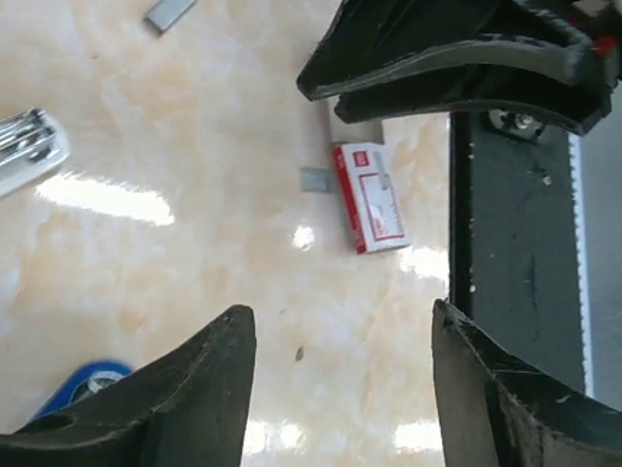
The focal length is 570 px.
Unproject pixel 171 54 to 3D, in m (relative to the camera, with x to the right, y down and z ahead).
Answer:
(-0.079, -0.102, 0.329)

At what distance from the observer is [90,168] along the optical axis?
293 millimetres

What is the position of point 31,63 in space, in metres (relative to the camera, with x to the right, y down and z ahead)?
(-0.140, -0.085, 0.291)

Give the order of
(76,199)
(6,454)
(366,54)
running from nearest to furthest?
(6,454) < (366,54) < (76,199)

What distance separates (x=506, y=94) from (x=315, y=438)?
0.21 metres

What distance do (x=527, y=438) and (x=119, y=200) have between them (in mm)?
265

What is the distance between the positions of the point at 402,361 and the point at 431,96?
173mm

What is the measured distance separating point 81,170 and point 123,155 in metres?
0.02

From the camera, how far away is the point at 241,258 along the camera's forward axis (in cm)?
32.2

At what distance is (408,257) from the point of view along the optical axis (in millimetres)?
380

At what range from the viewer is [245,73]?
0.35 m

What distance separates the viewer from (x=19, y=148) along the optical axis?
254 millimetres

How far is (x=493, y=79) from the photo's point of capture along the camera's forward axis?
0.25 metres

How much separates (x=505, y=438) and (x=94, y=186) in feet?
0.85

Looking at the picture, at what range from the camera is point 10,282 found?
0.27m

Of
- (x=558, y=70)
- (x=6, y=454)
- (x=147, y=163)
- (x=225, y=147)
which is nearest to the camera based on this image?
(x=6, y=454)

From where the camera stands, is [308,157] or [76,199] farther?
[308,157]

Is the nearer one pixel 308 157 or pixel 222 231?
pixel 222 231

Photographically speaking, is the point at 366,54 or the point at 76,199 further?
the point at 76,199

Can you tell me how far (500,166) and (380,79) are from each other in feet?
0.76

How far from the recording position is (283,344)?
323 mm

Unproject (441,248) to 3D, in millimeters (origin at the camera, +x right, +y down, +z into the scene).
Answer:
(92, 11, 396)

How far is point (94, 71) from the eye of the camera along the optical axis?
1.003ft
